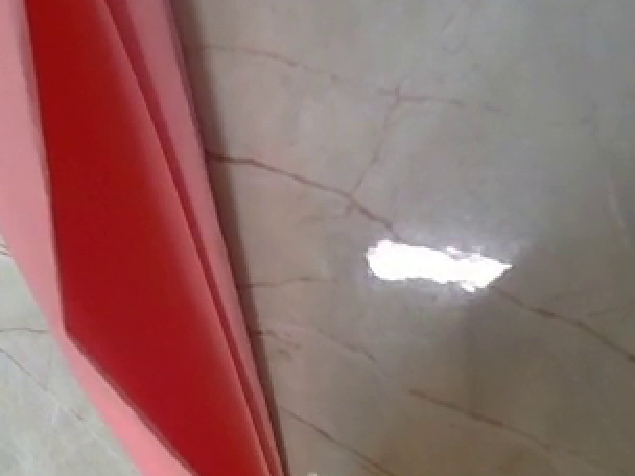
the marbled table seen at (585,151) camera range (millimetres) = 52
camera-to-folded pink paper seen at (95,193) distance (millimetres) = 74
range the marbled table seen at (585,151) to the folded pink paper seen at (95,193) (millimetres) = 43
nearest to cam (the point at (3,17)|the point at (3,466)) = point at (3,17)
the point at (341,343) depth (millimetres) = 70
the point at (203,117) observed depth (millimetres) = 70
